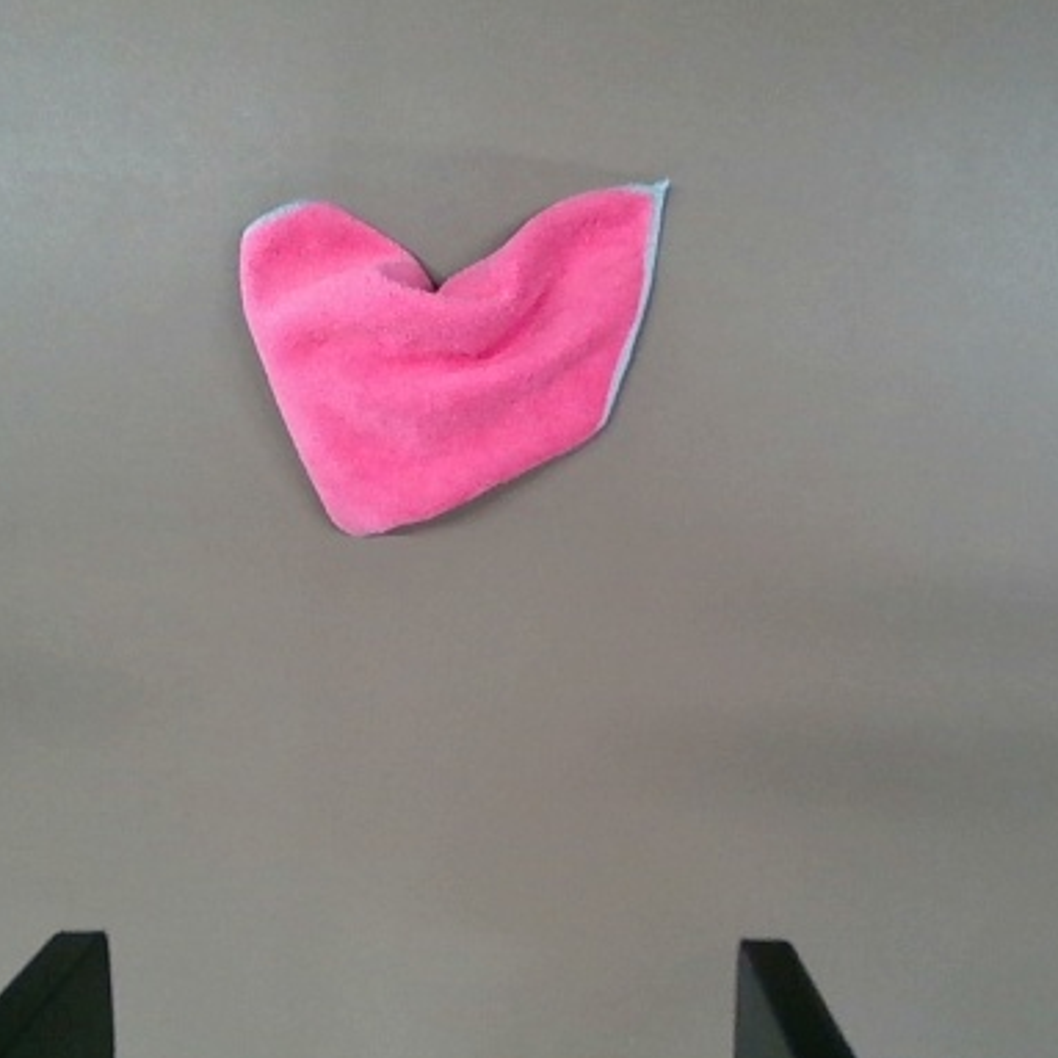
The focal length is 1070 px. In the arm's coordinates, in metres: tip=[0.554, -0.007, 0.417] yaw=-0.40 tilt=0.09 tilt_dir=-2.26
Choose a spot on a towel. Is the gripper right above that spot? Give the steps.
Towel: pixel (421, 390)
Where the gripper would land: (496, 525)
Offset right in the image ≈ -0.036 m
Offset up in the image ≈ 0.073 m
Image right, in the arm's axes = (cos(yaw), sin(yaw)) = (cos(-0.40), sin(-0.40)) = (0.921, -0.389)
Image up, in the arm's axes = (-sin(yaw), cos(yaw)) = (0.389, 0.921)
Move = offset right × image right + offset up × image up = -0.036 × (0.921, -0.389) + 0.073 × (0.389, 0.921) = (-0.005, 0.081) m
Goal = tip + move = (0.554, -0.007) + (-0.005, 0.081) = (0.549, 0.074) m
Distance to move = √((-0.005)² + 0.081²) = 0.081 m
Lined up (within 0.02 m)? 0.081 ≥ 0.02, so no
